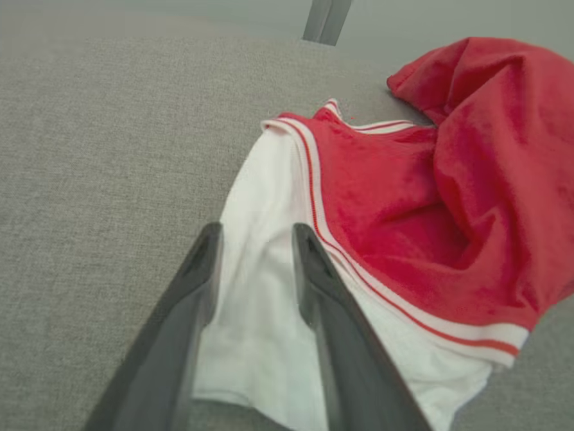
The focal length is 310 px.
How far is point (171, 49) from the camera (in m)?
0.284
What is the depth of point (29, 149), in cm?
17.7
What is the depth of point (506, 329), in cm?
11.0
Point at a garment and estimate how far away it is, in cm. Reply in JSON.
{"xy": [475, 212], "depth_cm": 14.9}
